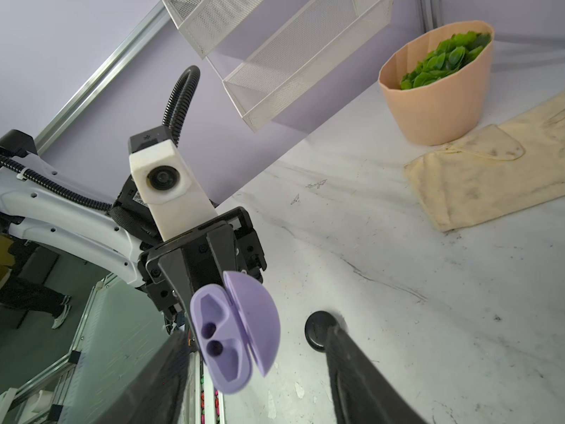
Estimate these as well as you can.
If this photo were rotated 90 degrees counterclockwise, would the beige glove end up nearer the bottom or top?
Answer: top
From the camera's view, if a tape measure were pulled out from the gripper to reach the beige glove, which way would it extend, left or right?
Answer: right
